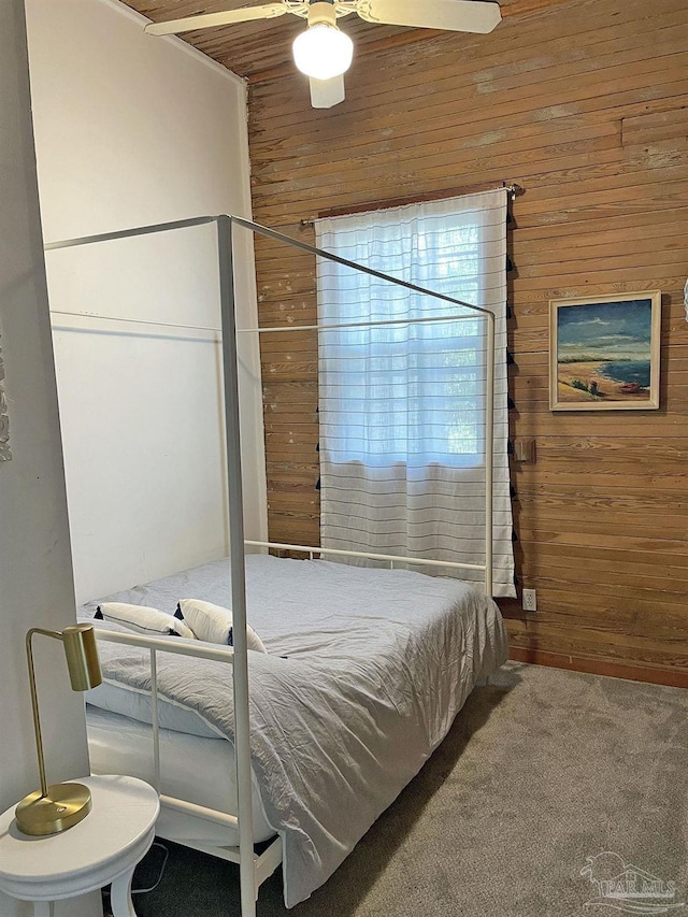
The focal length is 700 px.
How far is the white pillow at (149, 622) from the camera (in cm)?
223.8
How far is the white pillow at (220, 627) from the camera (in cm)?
214.8
